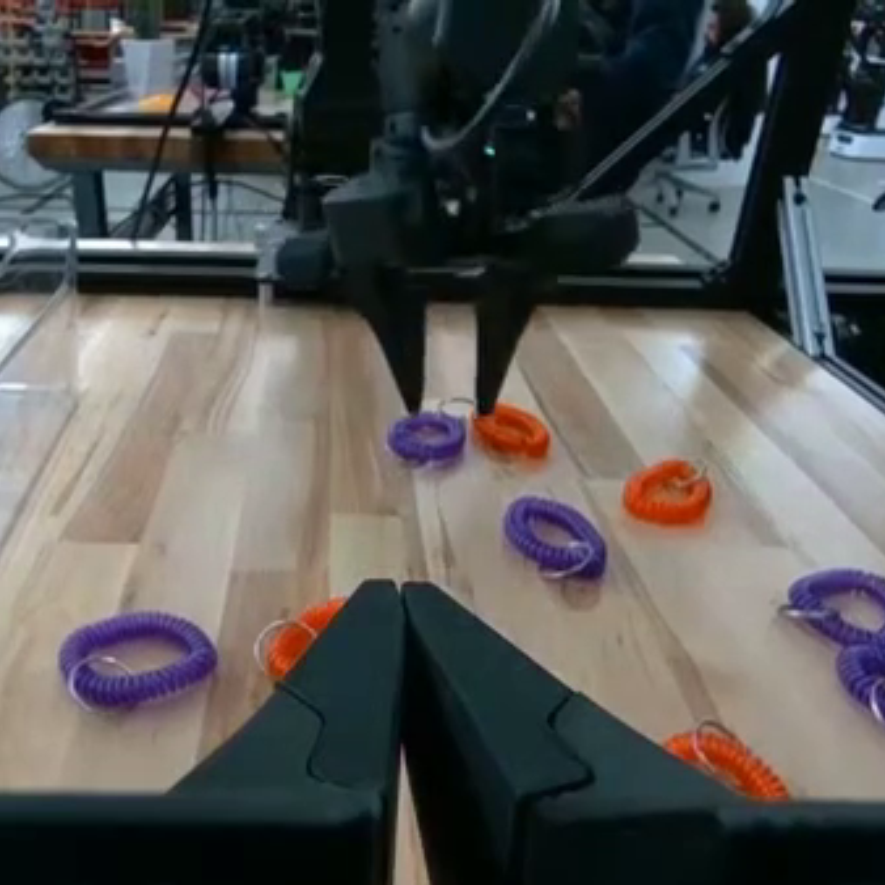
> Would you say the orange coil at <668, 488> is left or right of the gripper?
right
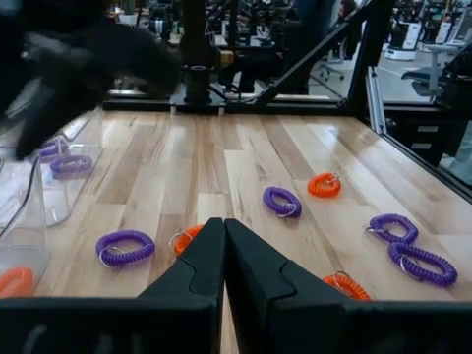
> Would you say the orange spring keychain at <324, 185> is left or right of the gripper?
right
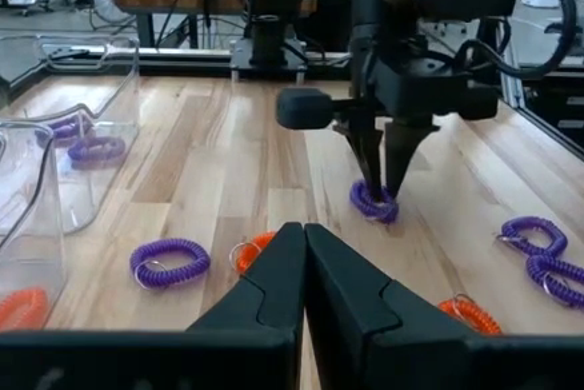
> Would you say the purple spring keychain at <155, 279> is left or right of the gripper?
left
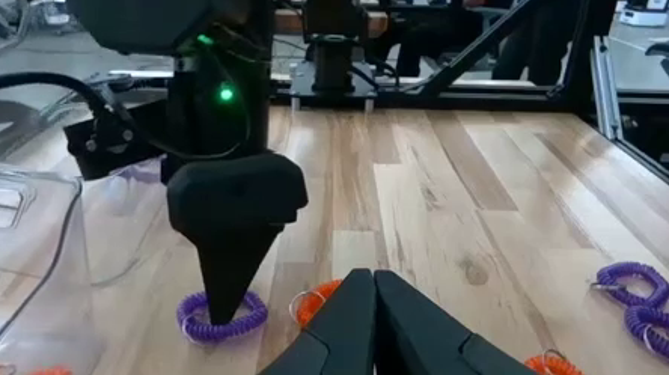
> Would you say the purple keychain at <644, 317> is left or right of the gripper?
right
